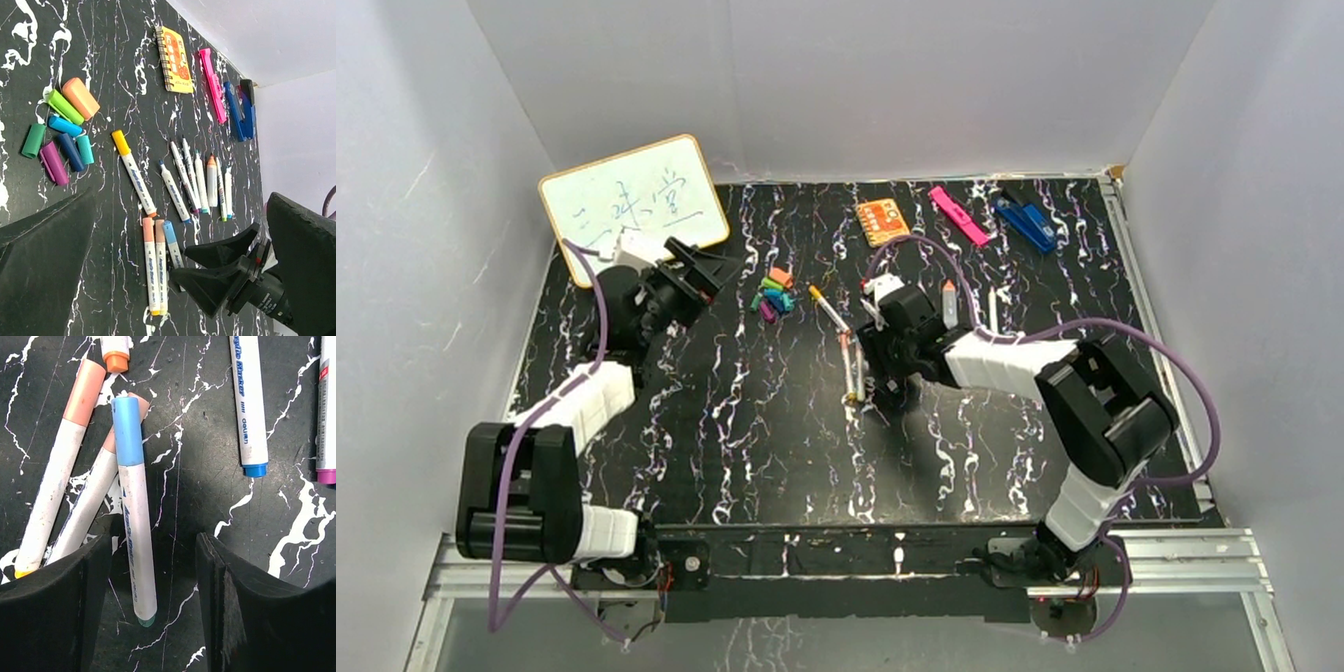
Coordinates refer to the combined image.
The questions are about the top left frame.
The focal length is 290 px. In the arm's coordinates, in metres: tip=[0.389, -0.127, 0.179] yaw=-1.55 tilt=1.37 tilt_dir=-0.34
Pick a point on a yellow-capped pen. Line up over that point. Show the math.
Yellow-capped pen: pixel (132, 178)
Spot straight below the gripper: (4, 214)
Offset right in the picture ~ 0.143 m
Offset up in the picture ~ 0.059 m
Picture right, in the arm's axes = (cos(yaw), sin(yaw)) = (cos(-1.55), sin(-1.55)) = (0.021, -1.000)
Picture up, in the arm's axes = (-sin(yaw), cos(yaw)) = (1.000, 0.021)
Move = offset right * picture right + offset up * picture up = 0.143 * (0.021, -1.000) + 0.059 * (1.000, 0.021) = (0.062, -0.142) m
Goal = tip + move = (0.389, -0.127) + (0.062, -0.142) = (0.451, -0.269) m
Distance to move = sqrt(0.062**2 + (-0.142)**2) = 0.155 m
Already lined up (within 0.02 m)? 0.155 >= 0.02, so no
